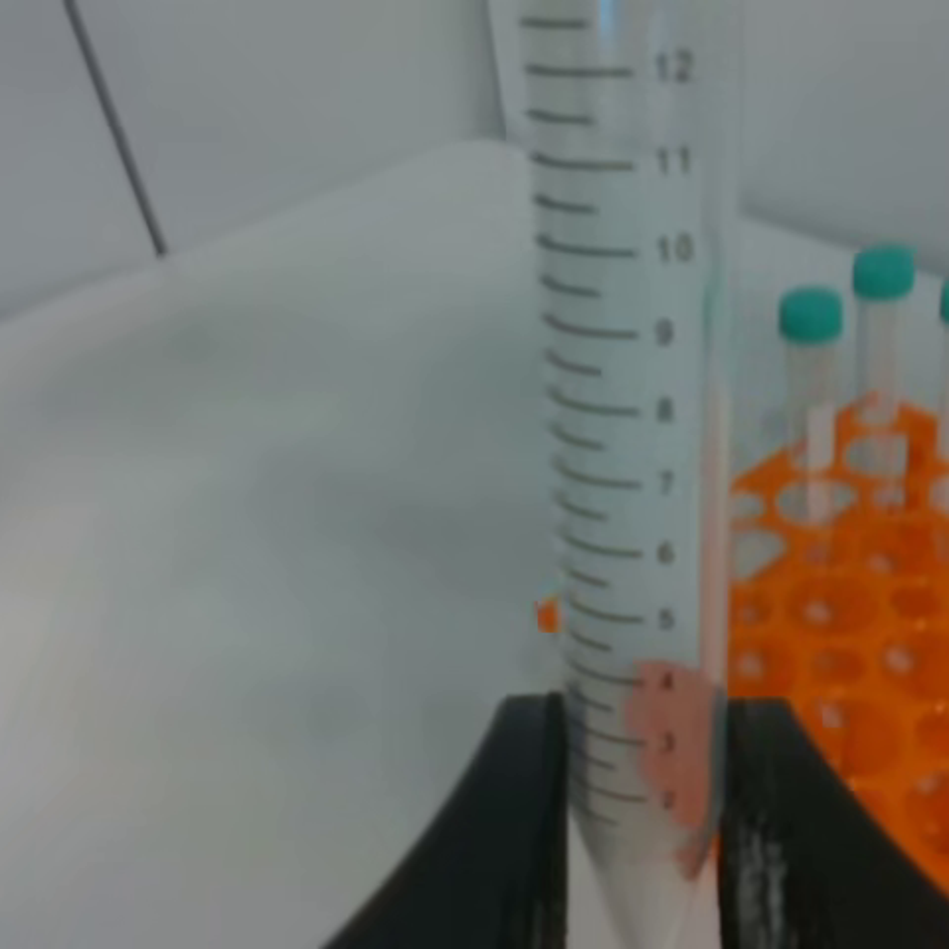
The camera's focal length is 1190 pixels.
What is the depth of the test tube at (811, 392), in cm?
40.2
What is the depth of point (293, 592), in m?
0.477
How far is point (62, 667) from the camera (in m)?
0.455
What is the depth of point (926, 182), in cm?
61.5
